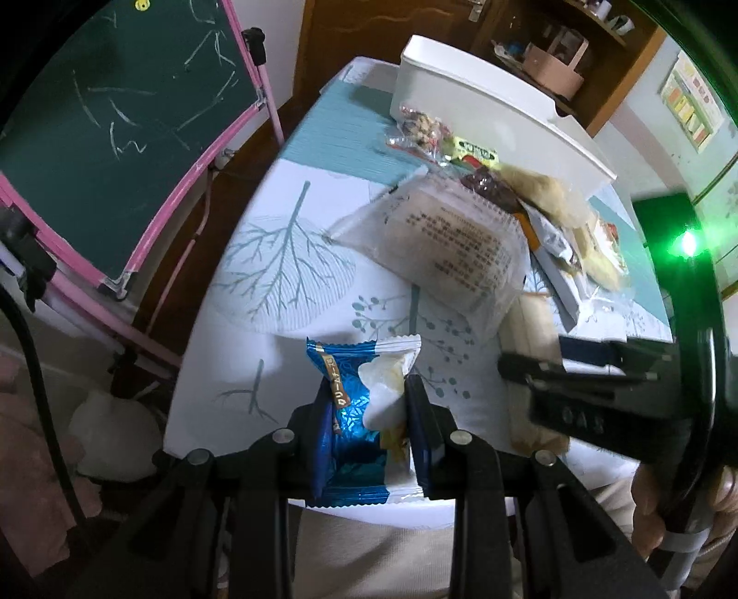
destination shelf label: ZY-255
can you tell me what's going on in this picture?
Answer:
a gripper is holding a shiny wrapped packet over a table with a tree-patterned cloth, with other bagged items and a white bin further back and another gripper on the right.
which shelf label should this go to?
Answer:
ZY-255
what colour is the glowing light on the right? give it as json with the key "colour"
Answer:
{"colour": "green"}
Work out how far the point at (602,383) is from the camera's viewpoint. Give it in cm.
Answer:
8.4 centimeters.
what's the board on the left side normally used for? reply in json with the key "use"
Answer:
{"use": "writing or drawing with chalk"}
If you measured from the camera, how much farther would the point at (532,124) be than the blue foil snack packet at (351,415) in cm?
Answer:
12.1 centimeters.
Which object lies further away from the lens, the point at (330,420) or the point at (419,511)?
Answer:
The point at (419,511).
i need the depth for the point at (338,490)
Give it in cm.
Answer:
8.7 centimeters.
